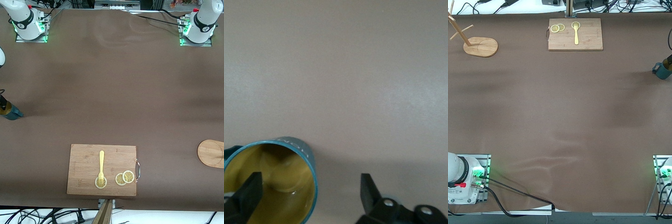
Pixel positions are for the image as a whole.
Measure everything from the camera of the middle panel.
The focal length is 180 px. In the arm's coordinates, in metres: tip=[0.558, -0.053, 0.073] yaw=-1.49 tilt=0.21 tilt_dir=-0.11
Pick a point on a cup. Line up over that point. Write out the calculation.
Cup: at (275, 180)
Going straight down, the gripper lands at: (314, 162)
Gap right in the image ≈ -0.051 m
Gap up in the image ≈ -0.021 m
Image right, in the arm's axes = (cos(yaw), sin(yaw)) = (cos(-1.49), sin(-1.49)) = (0.081, -0.997)
Image up, in the arm's axes = (-sin(yaw), cos(yaw)) = (0.997, 0.081)
Move = gap right · image right + gap up · image up = -0.051 · (0.081, -0.997) + (-0.021) · (0.997, 0.081) = (-0.025, 0.049) m
Goal = tip + move = (0.558, -0.053) + (-0.025, 0.049) = (0.533, -0.004) m
Length of the move = √((-0.025)² + 0.049²) = 0.055 m
Lined up before moving (within 0.02 m)? 0.055 ≥ 0.02, so no
